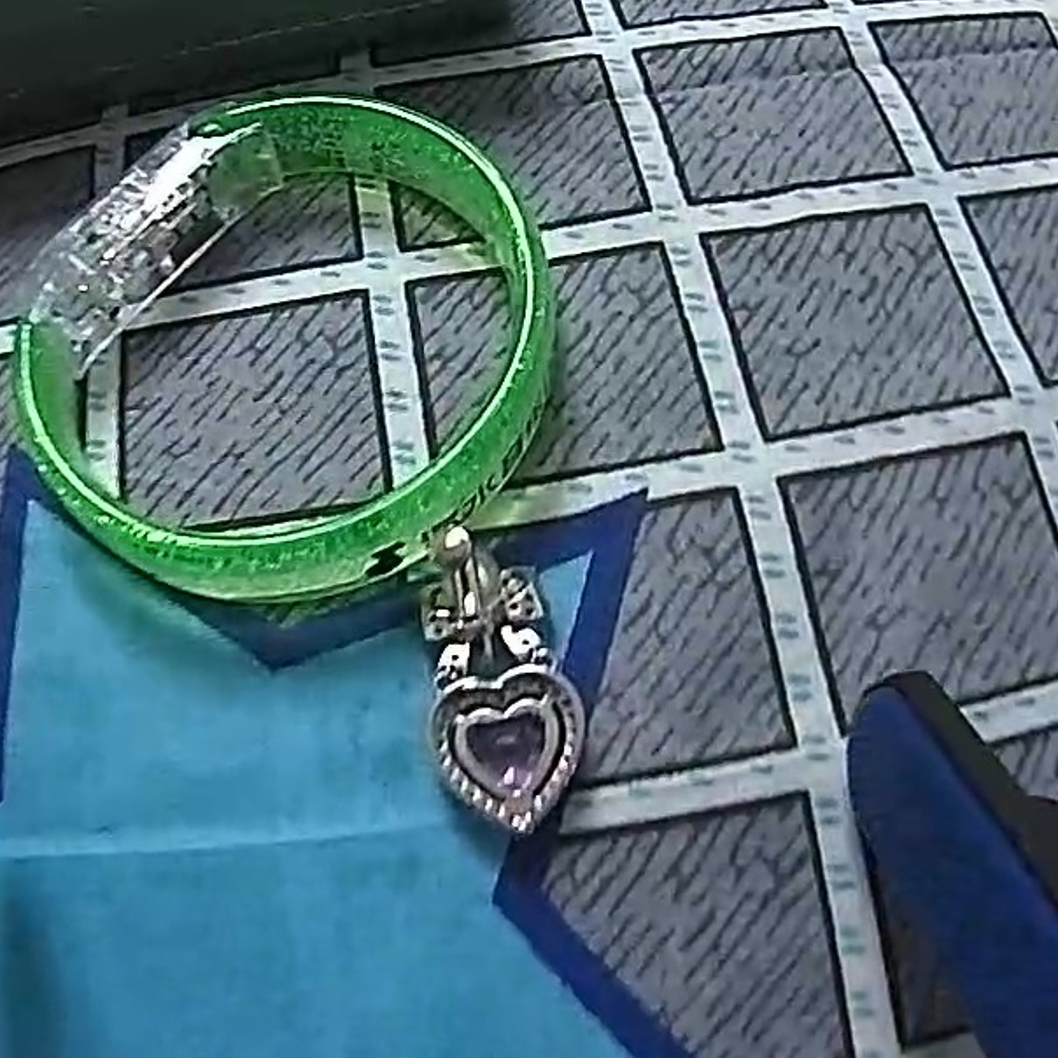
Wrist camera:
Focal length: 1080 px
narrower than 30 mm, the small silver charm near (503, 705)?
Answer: Yes.
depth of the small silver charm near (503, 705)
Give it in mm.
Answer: Close to 118 mm.
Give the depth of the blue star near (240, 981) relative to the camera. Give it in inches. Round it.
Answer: It's about 4 in away.
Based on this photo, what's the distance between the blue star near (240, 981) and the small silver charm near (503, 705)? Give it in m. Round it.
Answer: That's roughly 0.05 m.
